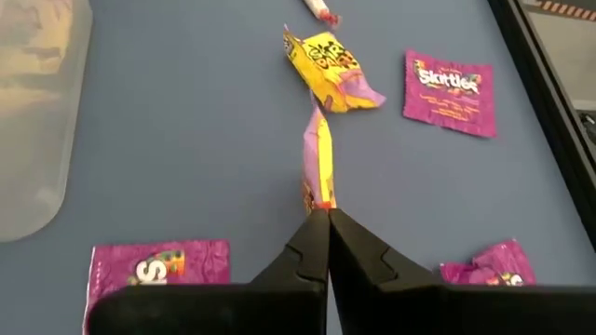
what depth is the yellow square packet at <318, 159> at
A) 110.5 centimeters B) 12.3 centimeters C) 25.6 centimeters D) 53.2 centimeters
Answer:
B
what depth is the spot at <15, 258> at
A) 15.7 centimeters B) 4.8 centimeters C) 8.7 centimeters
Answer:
A
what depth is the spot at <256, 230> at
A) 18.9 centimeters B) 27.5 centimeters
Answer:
A
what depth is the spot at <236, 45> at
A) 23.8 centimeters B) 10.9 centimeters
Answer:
A
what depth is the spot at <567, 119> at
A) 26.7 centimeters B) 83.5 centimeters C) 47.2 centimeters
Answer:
A
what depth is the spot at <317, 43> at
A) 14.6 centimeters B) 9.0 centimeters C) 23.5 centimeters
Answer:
C
